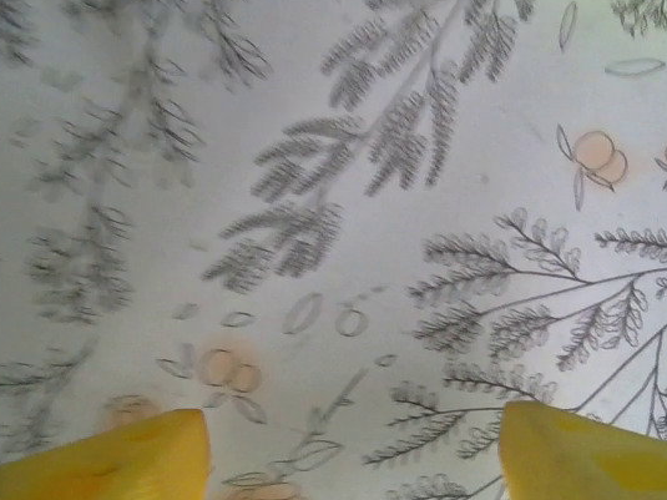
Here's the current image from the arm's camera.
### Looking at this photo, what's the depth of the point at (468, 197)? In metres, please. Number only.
0.111

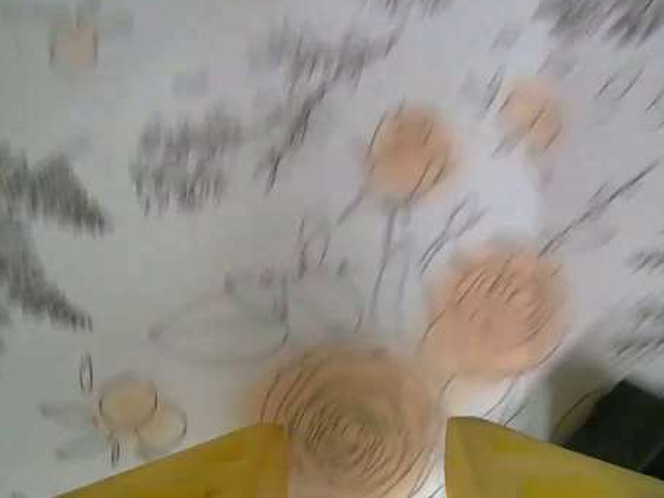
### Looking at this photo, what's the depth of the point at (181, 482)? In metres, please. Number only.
0.073

